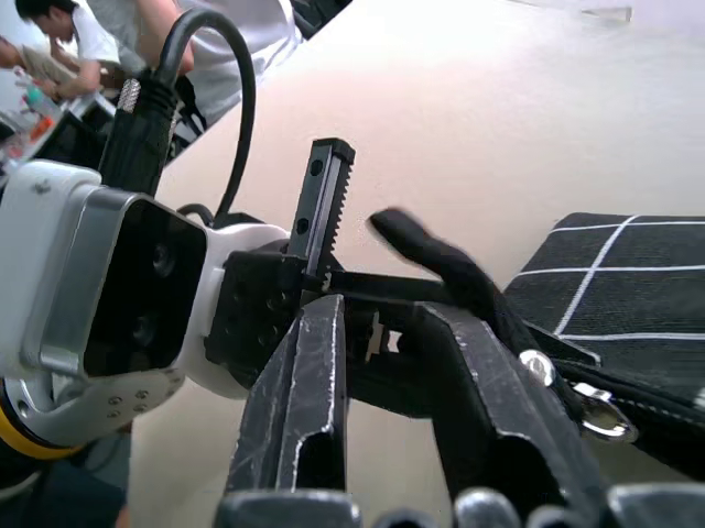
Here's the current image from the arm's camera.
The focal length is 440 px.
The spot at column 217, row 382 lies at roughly 147 mm from the camera.
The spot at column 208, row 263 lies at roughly 138 mm from the camera.
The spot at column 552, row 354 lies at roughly 108 mm from the camera.
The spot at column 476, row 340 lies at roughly 75 mm from the camera.
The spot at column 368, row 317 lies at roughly 117 mm from the camera.
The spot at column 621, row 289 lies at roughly 146 mm from the camera.
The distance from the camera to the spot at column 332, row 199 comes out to 140 mm.
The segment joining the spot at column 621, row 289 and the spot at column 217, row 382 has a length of 141 mm.
